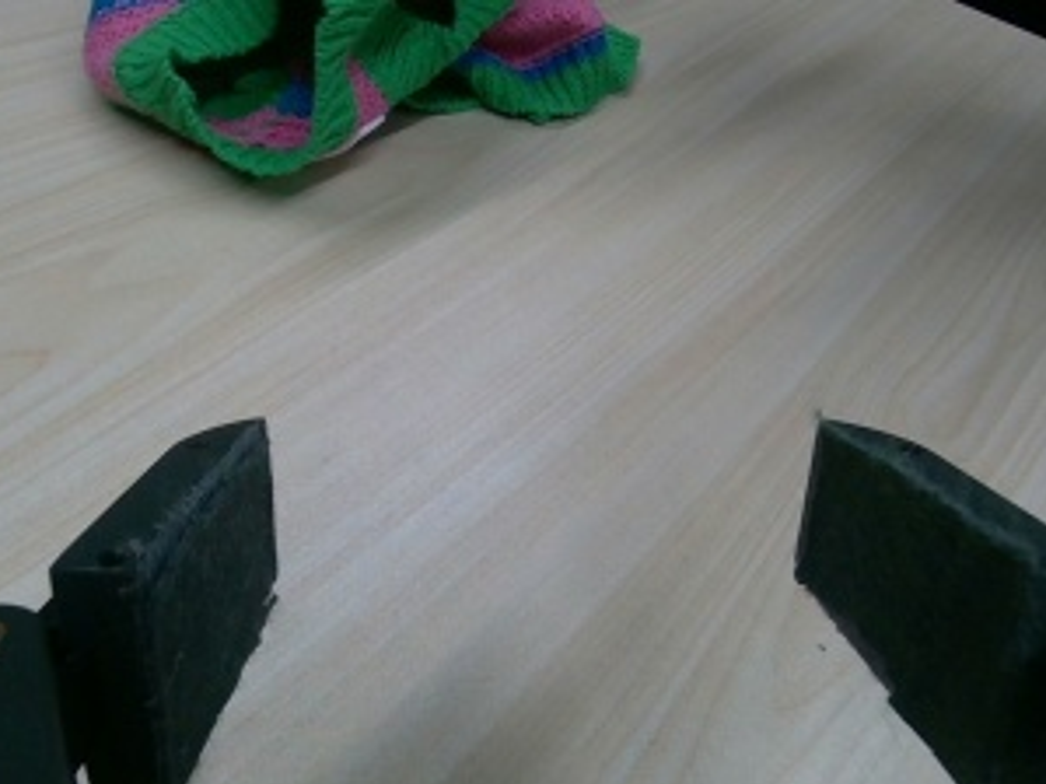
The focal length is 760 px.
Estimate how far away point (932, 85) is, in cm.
32.1
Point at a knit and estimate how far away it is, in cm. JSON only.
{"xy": [344, 54], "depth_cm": 20.0}
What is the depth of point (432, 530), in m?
0.16
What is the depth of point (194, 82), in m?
0.24
